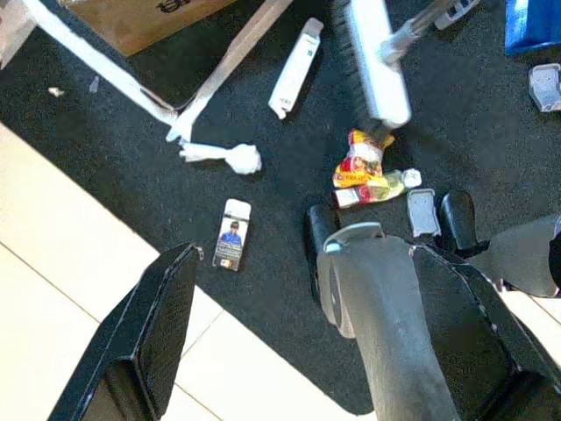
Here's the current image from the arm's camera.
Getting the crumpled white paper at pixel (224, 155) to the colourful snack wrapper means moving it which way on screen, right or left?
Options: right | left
right
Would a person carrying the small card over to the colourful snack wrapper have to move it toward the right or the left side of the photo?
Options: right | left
right
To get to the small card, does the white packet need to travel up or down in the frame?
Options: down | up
down
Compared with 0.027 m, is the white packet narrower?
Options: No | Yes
No
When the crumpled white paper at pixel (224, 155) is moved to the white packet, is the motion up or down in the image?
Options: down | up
up
